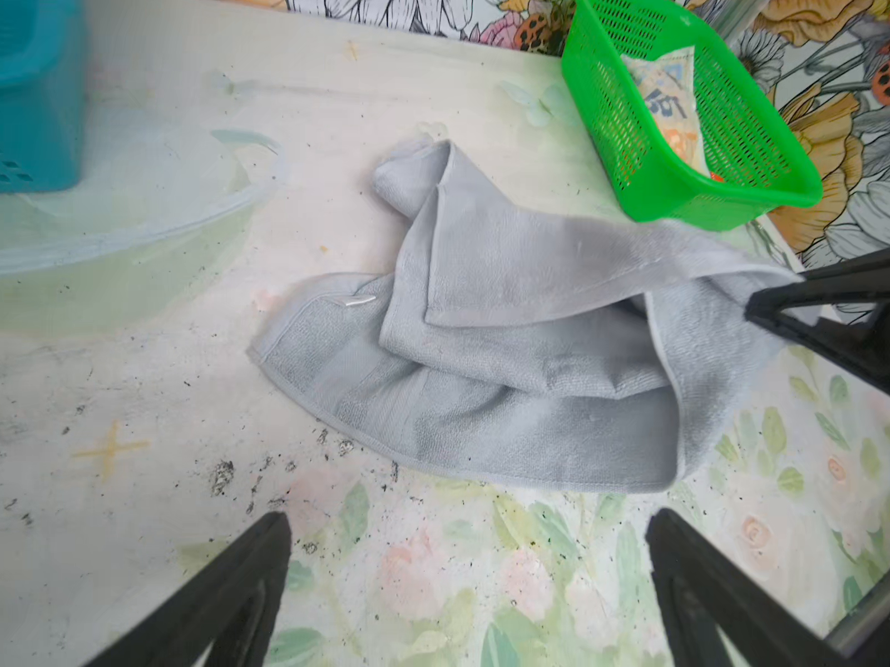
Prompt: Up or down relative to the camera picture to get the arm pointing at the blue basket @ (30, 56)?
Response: up

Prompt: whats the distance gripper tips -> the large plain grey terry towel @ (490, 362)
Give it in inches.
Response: about 7 inches

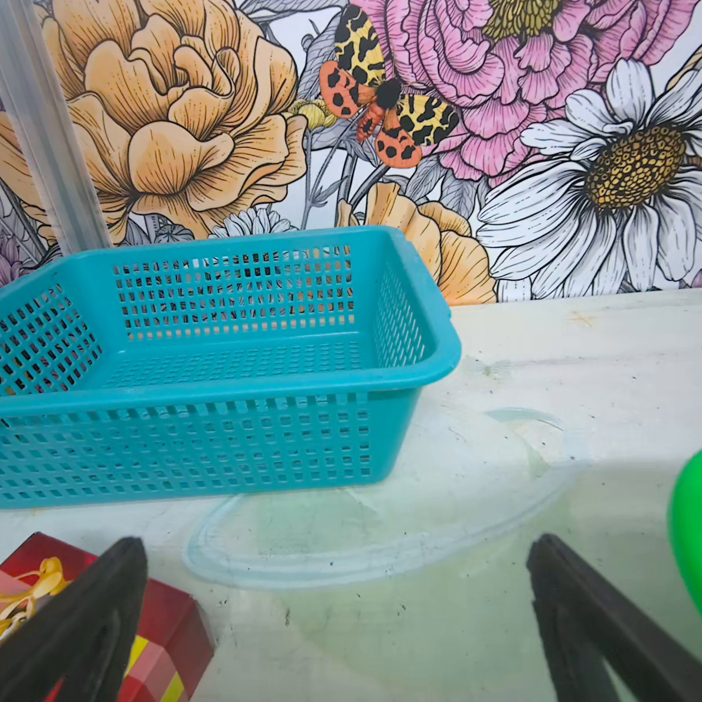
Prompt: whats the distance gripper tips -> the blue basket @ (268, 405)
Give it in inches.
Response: about 5 inches

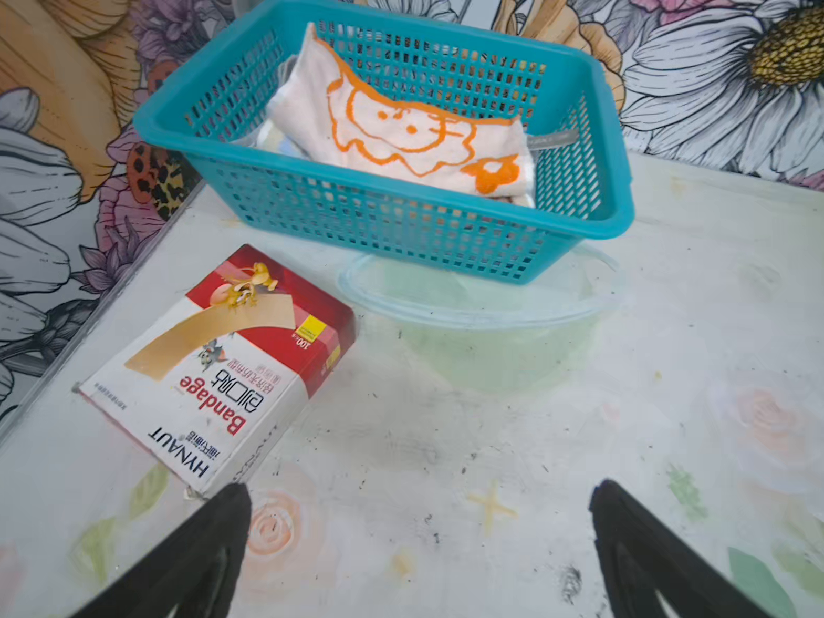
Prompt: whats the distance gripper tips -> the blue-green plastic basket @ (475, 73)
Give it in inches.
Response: about 16 inches

